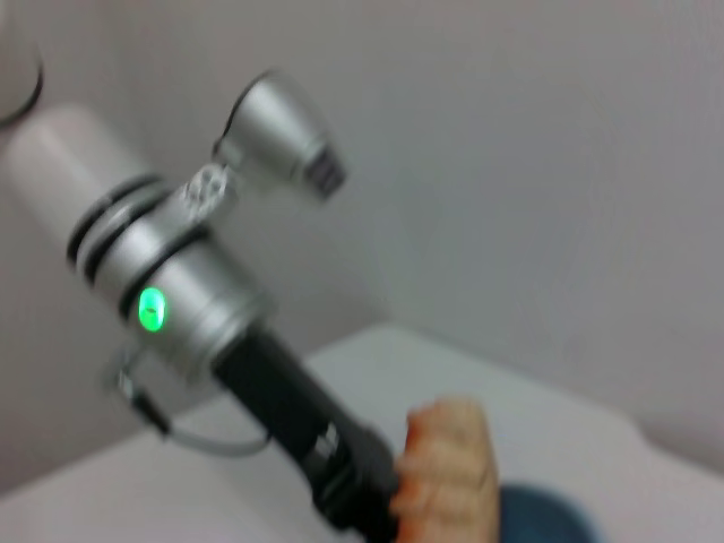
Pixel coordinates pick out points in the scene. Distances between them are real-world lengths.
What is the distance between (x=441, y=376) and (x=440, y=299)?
0.279ft

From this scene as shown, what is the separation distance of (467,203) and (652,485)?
28.8cm

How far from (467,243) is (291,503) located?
0.29m

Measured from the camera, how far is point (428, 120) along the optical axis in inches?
25.80

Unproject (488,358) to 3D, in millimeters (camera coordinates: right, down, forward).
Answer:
(124, 89, 716)

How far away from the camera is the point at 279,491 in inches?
24.19

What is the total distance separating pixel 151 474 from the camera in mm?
697

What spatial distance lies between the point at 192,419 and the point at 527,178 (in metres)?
0.47

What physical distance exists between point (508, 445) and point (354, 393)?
0.701 ft

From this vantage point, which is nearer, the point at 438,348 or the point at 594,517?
the point at 594,517

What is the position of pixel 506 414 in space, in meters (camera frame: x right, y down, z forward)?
(0.128, 0.133, 0.646)

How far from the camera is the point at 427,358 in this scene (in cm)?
80.4

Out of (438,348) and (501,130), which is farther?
(438,348)

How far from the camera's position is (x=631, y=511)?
0.48m

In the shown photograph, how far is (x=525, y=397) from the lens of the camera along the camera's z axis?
0.67 meters

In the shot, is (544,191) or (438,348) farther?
(438,348)

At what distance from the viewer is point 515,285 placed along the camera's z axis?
0.64 m

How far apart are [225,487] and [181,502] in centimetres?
4.1

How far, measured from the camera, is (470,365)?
75.3 cm

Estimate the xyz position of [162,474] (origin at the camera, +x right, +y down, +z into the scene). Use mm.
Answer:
(-208, 202, 692)

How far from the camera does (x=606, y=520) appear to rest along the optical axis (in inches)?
18.96
